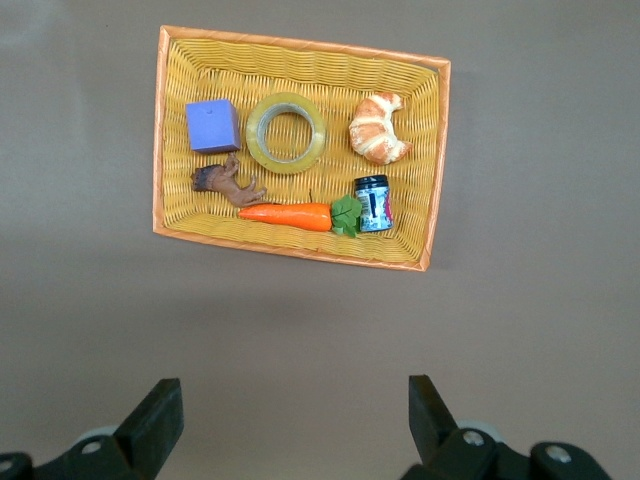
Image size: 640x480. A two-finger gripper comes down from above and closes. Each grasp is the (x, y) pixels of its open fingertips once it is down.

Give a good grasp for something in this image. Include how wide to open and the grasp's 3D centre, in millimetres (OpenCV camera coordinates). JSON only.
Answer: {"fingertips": [[299, 126], [323, 108]], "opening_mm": 44, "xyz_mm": [-16, -183, 571]}

